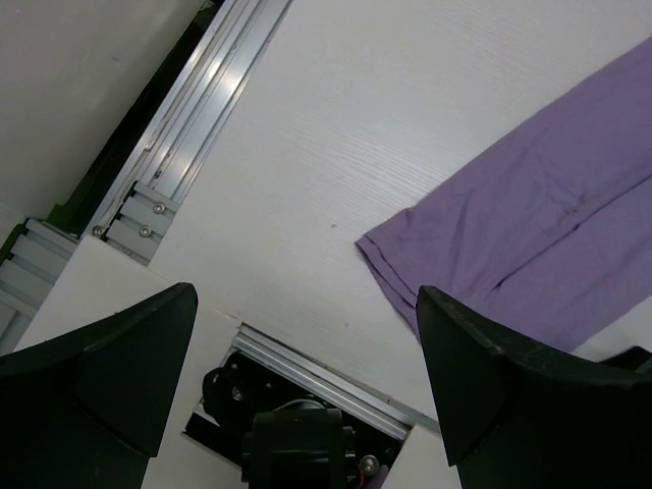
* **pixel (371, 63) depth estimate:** 434 millimetres
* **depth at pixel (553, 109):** 432 millimetres
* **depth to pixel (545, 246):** 422 millimetres
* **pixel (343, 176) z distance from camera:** 427 millimetres
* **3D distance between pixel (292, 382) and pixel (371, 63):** 350 millimetres
